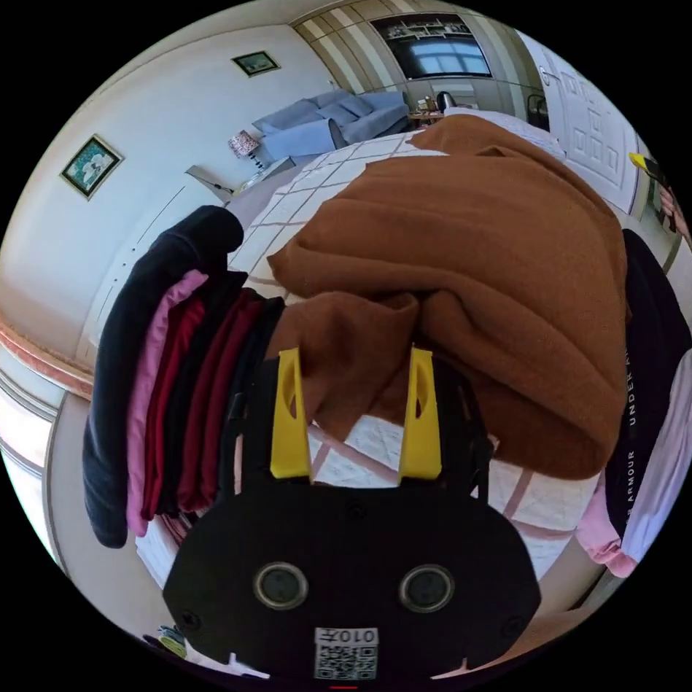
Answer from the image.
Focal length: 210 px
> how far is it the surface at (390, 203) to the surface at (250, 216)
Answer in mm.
About 802 millimeters.
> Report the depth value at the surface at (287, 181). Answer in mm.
829 millimeters.
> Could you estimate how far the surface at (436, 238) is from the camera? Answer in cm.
Its depth is about 27.1 centimeters.
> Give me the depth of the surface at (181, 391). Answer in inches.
It's about 7.0 inches away.
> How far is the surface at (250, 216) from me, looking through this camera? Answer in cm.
I'd say 81.6 centimeters.
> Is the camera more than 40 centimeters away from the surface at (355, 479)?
No
